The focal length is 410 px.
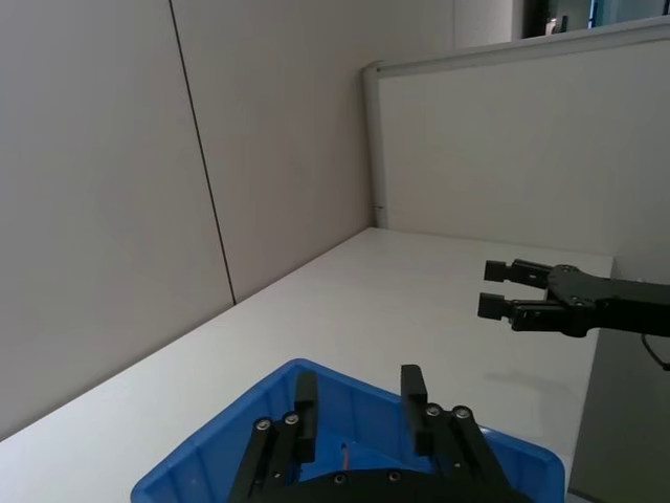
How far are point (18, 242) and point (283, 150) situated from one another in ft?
1.36

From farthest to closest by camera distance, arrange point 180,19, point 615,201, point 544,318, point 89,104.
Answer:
point 615,201, point 180,19, point 89,104, point 544,318

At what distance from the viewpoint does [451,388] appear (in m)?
0.45

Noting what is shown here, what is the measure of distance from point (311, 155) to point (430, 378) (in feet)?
1.57

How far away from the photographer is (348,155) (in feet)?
2.90

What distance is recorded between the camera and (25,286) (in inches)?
16.84

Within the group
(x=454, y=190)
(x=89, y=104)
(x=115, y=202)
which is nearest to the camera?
(x=89, y=104)

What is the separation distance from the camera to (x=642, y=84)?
1.981 ft

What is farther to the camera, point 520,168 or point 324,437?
point 520,168

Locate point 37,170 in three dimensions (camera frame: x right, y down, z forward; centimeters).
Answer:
(-31.2, -7.8, 42.5)

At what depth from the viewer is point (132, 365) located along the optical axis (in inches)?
21.22

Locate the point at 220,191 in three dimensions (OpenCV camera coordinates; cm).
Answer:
(-17.7, -8.2, 62.7)

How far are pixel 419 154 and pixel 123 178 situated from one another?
56.0 cm

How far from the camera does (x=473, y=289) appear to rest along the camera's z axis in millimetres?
653

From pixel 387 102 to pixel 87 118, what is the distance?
56.6 cm

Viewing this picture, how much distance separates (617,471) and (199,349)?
827 mm

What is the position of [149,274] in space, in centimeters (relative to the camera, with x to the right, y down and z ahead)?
(-24.8, 3.8, 54.4)

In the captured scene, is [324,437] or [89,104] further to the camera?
[89,104]

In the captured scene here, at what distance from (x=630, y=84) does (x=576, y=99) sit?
72 mm

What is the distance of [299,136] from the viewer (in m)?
0.75

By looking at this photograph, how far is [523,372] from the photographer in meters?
0.46

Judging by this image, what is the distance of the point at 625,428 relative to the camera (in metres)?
0.76
